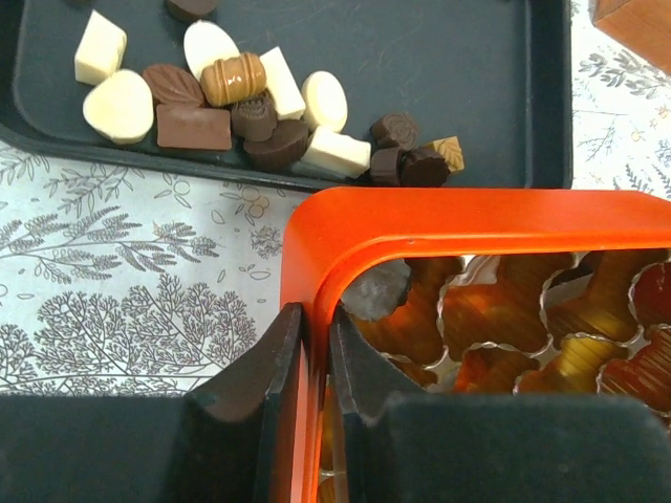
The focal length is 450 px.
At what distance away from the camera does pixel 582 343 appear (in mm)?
210

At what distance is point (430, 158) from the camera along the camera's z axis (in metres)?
0.258

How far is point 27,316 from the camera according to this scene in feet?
0.676

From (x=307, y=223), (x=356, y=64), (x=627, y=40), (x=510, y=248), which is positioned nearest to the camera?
(x=510, y=248)

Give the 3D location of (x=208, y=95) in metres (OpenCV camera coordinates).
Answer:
(-0.065, -0.079, 0.227)

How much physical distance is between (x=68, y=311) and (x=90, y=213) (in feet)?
0.161

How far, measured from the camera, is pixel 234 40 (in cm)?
25.4

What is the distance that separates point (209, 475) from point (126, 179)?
219mm

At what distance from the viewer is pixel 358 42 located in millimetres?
282

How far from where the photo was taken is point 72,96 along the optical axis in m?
0.220

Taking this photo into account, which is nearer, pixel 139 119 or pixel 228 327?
pixel 139 119

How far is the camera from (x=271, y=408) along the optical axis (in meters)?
0.067

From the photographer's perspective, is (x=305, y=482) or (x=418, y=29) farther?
(x=418, y=29)

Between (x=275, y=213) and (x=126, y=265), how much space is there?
0.271 ft

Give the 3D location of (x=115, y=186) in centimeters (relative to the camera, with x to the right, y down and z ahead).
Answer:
(-11.2, -3.3, 22.5)

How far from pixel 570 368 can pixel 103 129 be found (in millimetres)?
249

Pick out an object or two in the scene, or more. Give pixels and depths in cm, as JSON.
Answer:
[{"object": "black tray", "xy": [496, 94], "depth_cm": 31.7}, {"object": "orange box", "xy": [505, 215], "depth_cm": 14.9}]

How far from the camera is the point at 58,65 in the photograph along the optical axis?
0.220 meters
